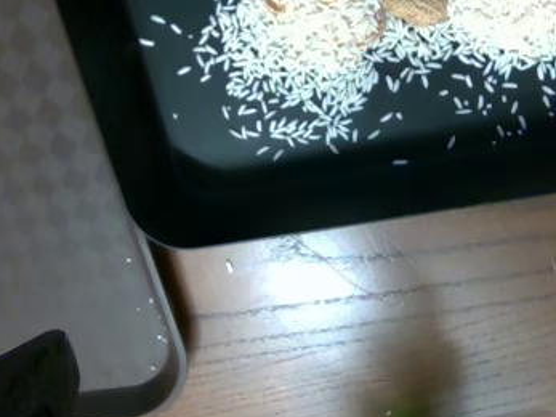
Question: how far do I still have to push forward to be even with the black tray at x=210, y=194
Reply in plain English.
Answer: Only counting the approach direction, the black tray at x=210, y=194 is forward of the fingertip plane by 16.3 centimeters.

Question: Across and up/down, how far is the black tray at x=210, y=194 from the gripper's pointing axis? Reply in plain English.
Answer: The in-plane displacement from the gripper axis to the black tray at x=210, y=194 amounts to 5.7 centimeters left and 4.2 centimeters down.

